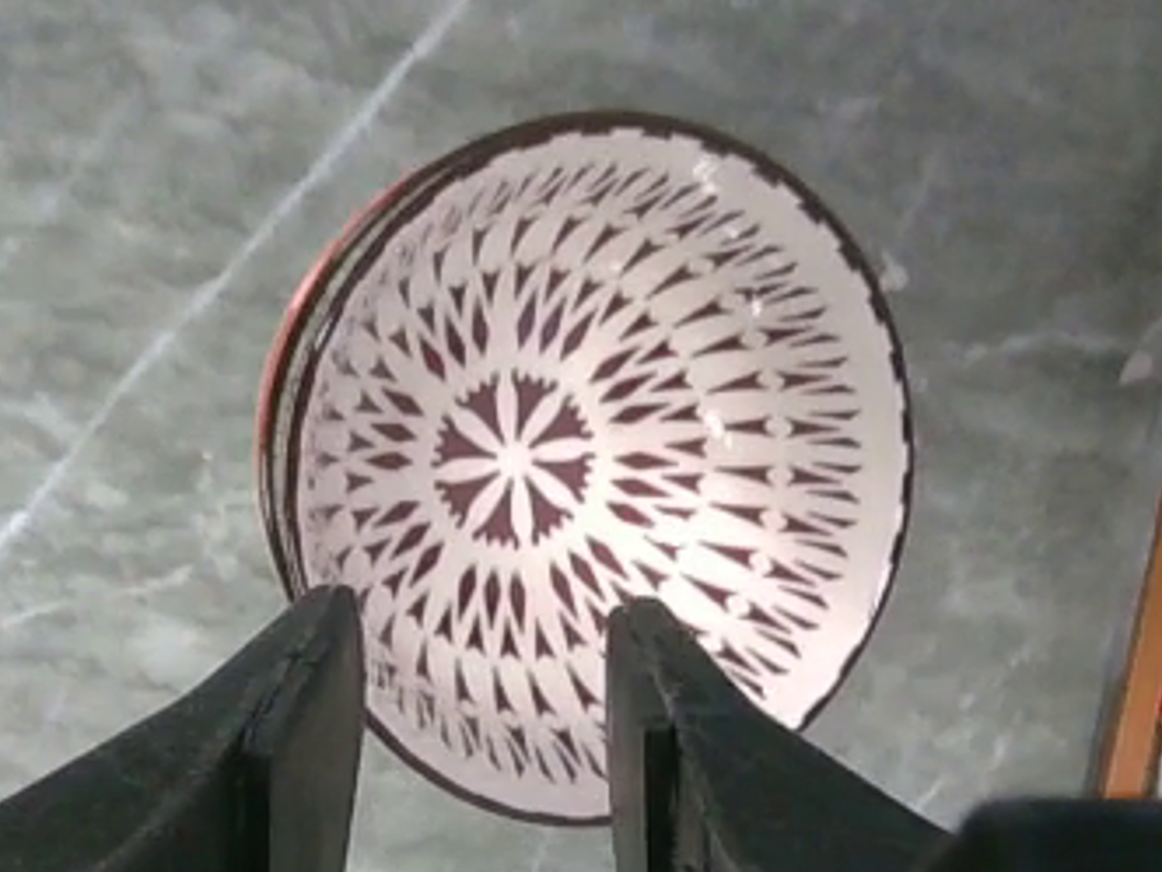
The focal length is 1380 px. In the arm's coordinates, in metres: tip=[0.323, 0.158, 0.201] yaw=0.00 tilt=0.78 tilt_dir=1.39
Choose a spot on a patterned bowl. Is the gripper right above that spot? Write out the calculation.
Patterned bowl: pixel (586, 372)
Where the gripper would land: (420, 475)
Offset right in the picture ≈ 0.032 m
Offset up in the picture ≈ 0.018 m
Picture right, in the arm's axes = (cos(yaw), sin(yaw)) = (cos(0.00), sin(0.00)) = (1.000, 0.000)
Picture up, in the arm's axes = (-sin(yaw), cos(yaw)) = (0.000, 1.000)
Move = offset right * picture right + offset up * picture up = 0.032 * (1.000, 0.000) + 0.018 * (0.000, 1.000) = (0.032, 0.018) m
Target = tip + move = (0.323, 0.158) + (0.032, 0.018) = (0.355, 0.176) m
Distance to move = sqrt(0.032^2 + 0.018^2) = 0.037 m
Lined up (within 0.02 m)? 0.037 >= 0.02, so no
